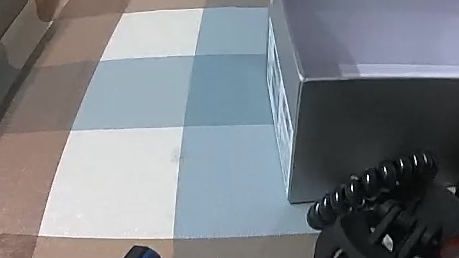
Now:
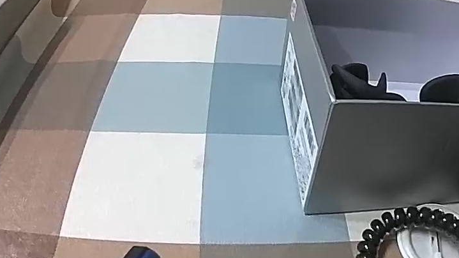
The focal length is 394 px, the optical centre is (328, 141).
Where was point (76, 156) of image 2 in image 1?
[58, 156]
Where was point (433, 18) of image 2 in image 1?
out of view
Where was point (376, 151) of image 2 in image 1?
[355, 133]
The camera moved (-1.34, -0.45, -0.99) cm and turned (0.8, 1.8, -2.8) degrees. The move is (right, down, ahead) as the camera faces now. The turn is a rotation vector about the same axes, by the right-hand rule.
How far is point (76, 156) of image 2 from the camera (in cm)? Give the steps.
In image 1: (58, 156)
Lens distortion: too large to triangulate
Depth ≈ 16.8 cm
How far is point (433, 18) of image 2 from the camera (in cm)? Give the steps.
In image 1: out of view, so can't triangulate
Depth ≈ 22.5 cm
